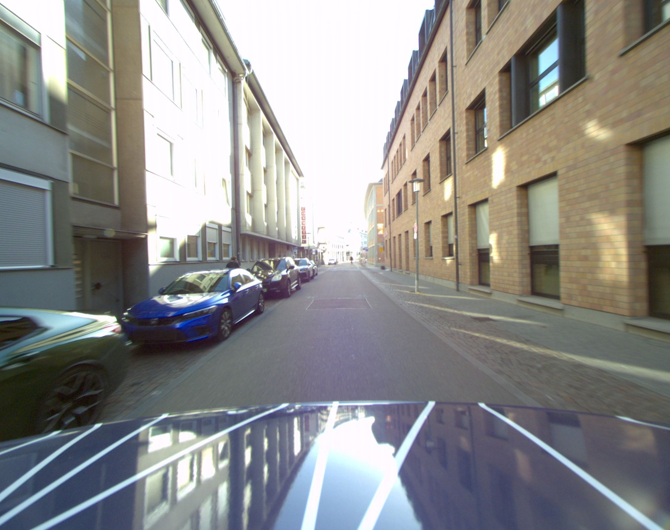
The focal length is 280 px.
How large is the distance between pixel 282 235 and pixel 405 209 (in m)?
11.2

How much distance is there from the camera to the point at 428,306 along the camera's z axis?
962 centimetres

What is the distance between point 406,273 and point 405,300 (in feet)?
41.4

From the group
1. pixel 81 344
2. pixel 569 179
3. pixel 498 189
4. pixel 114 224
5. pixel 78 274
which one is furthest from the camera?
pixel 498 189

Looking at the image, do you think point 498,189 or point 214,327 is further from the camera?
point 498,189

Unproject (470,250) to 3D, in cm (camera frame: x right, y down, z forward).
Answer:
(530, -60, 1109)

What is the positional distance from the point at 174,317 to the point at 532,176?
8.91 m

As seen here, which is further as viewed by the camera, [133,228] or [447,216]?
[447,216]

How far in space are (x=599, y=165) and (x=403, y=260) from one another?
18425 mm

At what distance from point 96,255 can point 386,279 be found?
16174mm

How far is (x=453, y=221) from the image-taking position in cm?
1248

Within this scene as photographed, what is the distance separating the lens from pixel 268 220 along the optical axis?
22.5m

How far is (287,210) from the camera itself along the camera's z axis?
2964cm

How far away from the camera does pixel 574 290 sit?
247 inches

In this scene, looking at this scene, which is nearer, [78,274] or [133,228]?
[78,274]

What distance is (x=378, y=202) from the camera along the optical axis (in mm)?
46905

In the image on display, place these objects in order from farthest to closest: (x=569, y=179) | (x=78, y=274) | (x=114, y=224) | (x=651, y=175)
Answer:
(x=114, y=224)
(x=78, y=274)
(x=569, y=179)
(x=651, y=175)

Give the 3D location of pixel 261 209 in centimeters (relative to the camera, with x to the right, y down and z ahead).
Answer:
(-493, -372, 1891)

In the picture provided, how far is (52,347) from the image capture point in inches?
104

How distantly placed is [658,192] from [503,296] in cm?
463

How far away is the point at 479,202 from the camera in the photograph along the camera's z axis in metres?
10.2

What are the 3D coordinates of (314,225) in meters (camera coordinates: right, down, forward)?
(-3.55, -6.65, 47.74)

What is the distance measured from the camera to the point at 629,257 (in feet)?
16.9
